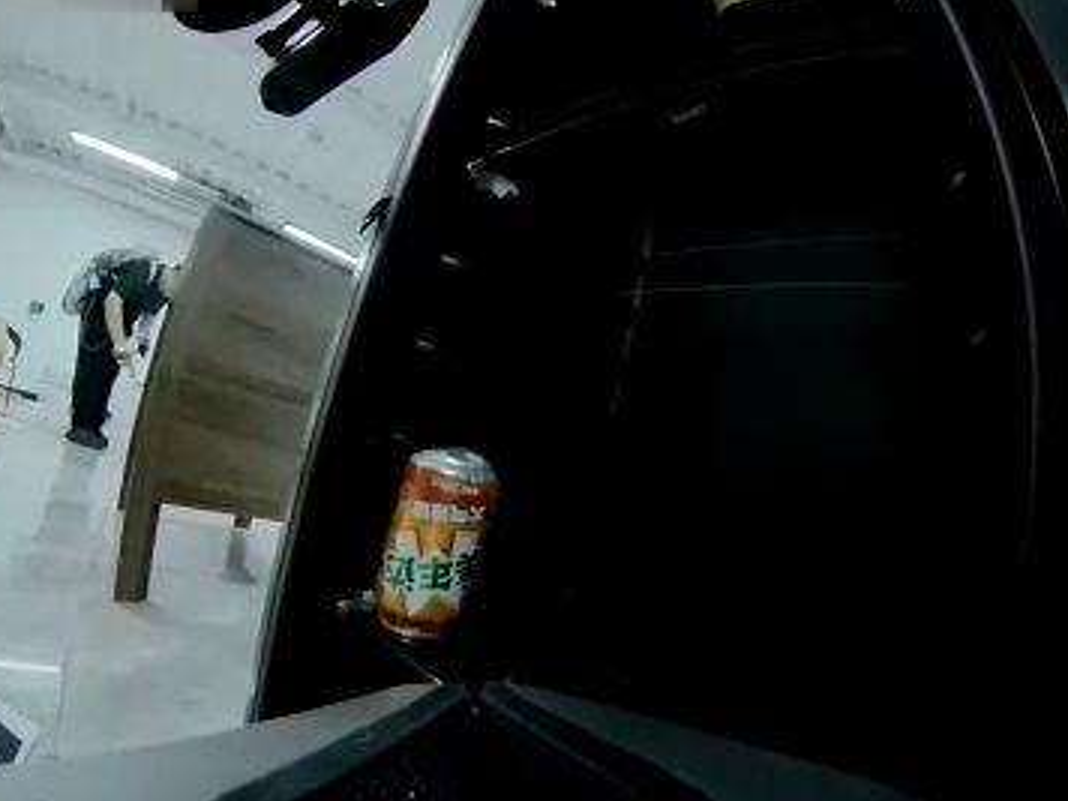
### So how long's the orange can at 442,544? Roughly is fine.
12 centimetres.

### In the real world, how wide is the orange can at 442,544? Roughly is fine.
6 centimetres.

### How far away does the orange can at 442,544 sit from the point where this was shot? Roughly is fine.
26 centimetres.

